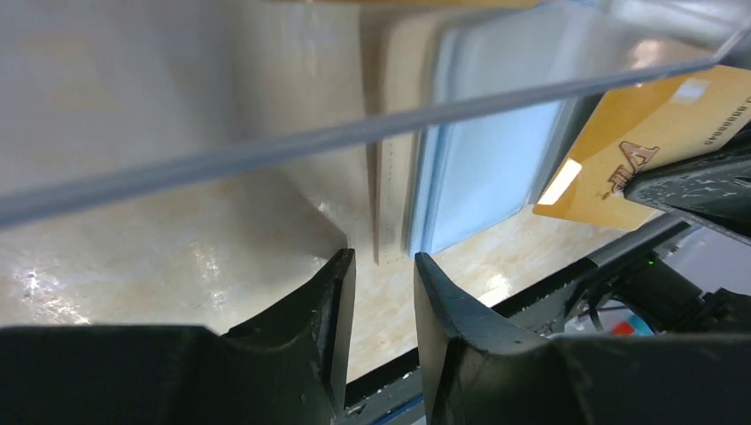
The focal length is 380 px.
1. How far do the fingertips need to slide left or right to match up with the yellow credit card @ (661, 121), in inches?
right by 4.3 in
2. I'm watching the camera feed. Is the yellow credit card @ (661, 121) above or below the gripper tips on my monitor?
above
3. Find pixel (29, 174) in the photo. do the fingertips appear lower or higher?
lower
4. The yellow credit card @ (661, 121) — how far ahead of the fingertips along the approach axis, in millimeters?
41 mm
